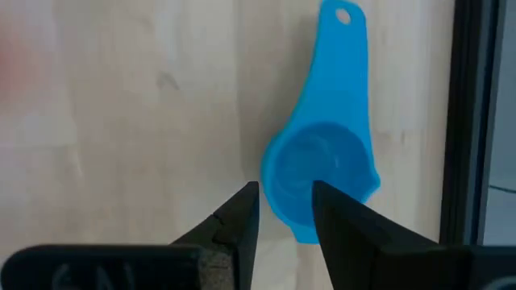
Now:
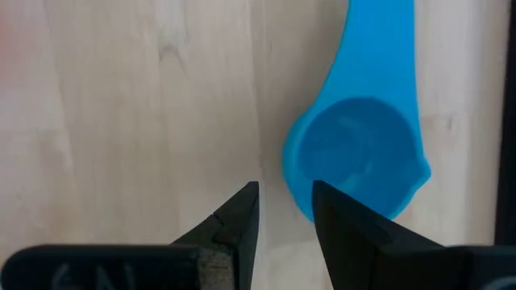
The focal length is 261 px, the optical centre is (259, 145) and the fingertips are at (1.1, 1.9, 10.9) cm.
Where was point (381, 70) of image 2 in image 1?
[341, 101]
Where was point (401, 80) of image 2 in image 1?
[356, 109]
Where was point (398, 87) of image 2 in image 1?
[354, 114]
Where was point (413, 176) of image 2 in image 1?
[366, 184]
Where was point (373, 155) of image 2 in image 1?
[336, 167]
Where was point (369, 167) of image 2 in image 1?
[333, 176]
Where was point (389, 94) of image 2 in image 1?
[347, 120]
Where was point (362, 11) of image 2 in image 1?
[326, 54]
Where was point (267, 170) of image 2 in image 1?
[248, 178]
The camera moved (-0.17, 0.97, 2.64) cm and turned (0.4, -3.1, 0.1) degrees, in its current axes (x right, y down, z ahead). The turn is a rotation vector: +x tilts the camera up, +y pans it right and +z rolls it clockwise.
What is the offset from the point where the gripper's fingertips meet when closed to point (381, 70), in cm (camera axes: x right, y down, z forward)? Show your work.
Match in image 1: (341, 101)
Lens distortion: small
Without the rotation = (341, 101) rotated by (-0.4, 3.1, -0.1) degrees = (357, 102)
Disparity in y = 102 − 70 = 32 px
Pixels from centre = 102 − 145 = -43 px
Depth = (focal length × move down − pixels from centre × move ahead) ÷ disparity = (261 × 0.97 − (-43) × 2.64) ÷ 32 = (253.17 − (-113.52)) ÷ 32 = 366.69 ÷ 32 = 11.5 cm
Right of the camera = (x − centre x) × depth ÷ focal length = (381 − 259) × 11.5 ÷ 261 = 5.4 cm
Down from the camera = (y − centre y) × depth ÷ focal length = (70 − 145) × 11.5 ÷ 261 = -3.3 cm
Offset = (right, down, depth) − fingertips = (5.4, -3.3, 11.5) − (1.1, 1.9, 10.9) = (4.3, -5.2, 0.6) cm
Is that point where the fingertips would close? no
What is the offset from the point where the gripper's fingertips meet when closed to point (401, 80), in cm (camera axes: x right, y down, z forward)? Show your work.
Match in image 1: (356, 109)
Lens distortion: small
Without the rotation = (356, 109) rotated by (-0.4, 3.1, -0.1) degrees = (372, 110)
Disparity in y = 110 − 80 = 30 px
Pixels from centre = 110 − 145 = -35 px
Depth = (focal length × move down − pixels from centre × move ahead) ÷ disparity = (261 × 0.97 − (-35) × 2.64) ÷ 30 = (253.17 − (-92.4)) ÷ 30 = 345.57 ÷ 30 = 11.5 cm
Right of the camera = (x − centre x) × depth ÷ focal length = (401 − 259) × 11.5 ÷ 261 = 6.3 cm
Down from the camera = (y − centre y) × depth ÷ focal length = (80 − 145) × 11.5 ÷ 261 = -2.9 cm
Offset = (right, down, depth) − fingertips = (6.3, -2.9, 11.5) − (1.1, 1.9, 10.9) = (5.2, -4.8, 0.6) cm
Is that point where the fingertips would close? no
